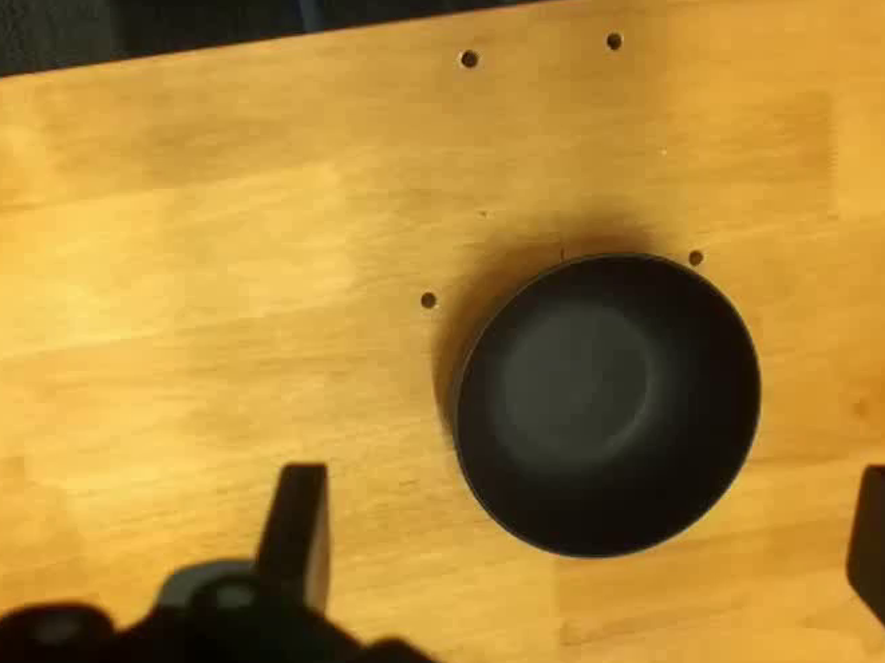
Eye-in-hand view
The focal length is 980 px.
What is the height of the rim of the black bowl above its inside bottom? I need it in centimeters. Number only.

5.3

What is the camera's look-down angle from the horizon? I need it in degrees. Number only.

75

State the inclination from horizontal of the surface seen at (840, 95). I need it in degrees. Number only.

0

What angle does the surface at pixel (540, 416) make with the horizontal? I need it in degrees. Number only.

2

